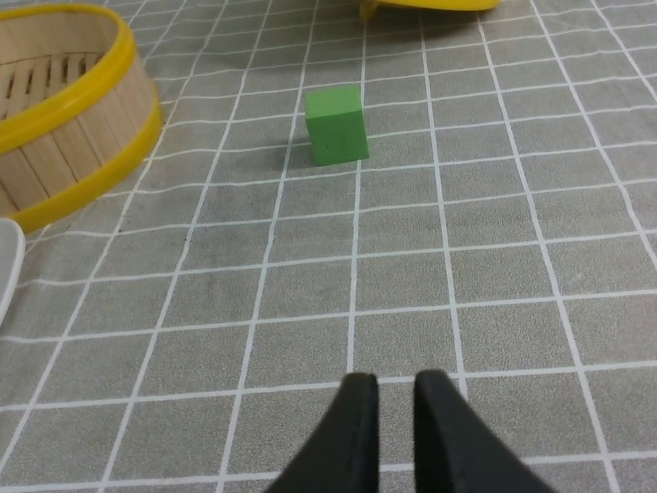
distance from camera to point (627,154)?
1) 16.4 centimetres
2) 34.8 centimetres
2) 34.8 centimetres
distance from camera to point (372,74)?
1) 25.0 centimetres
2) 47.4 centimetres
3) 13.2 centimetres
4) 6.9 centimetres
2) 47.4 centimetres
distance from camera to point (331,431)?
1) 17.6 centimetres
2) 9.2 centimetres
2) 9.2 centimetres
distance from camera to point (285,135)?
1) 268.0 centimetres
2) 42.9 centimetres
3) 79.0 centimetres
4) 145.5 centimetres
2) 42.9 centimetres
